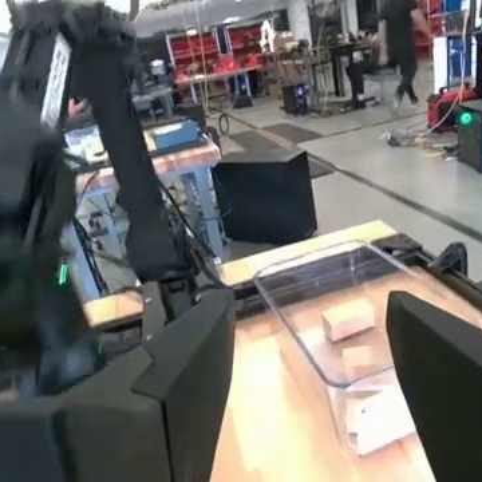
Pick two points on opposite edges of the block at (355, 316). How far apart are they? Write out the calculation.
Physical size: about 6.8 cm
Opposite edges: (324, 329), (374, 309)
Apparent size = sqrt((374 - 324)^2 + (329 - 309)^2) = 54 px
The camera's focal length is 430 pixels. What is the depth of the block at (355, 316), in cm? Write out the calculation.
Depth = focal length * physical size / apparent size = 430 * 6.8 / 54 = 54.1 cm
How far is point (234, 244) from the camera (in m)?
2.715
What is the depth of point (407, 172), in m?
3.584
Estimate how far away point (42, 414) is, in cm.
3.5
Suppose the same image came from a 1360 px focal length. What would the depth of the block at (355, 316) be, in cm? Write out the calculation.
Depth = focal length * physical size / apparent size = 1360 * 6.8 / 54 = 171.3 cm
